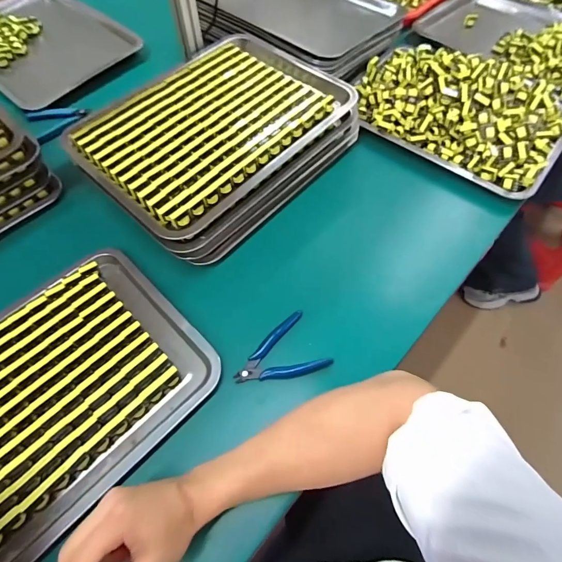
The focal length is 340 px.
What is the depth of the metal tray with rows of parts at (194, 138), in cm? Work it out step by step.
Opposite edges: (123, 206), (321, 72)
Real size ≈ 37.3 cm
Size in pixels = sqrt((321 - 123)^2 + (206 - 72)^2) = 239 px
Distance = focal length * real size / size in pixels = 340 * 37.3 / 239 = 53.1 cm
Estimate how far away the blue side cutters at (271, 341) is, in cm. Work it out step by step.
Opposite edges: (234, 378), (333, 360)
Real size ≈ 12.7 cm
Size in pixels = sqrt((333 - 234)^2 + (378 - 360)^2) = 101 px
Distance = focal length * real size / size in pixels = 340 * 12.7 / 101 = 42.8 cm
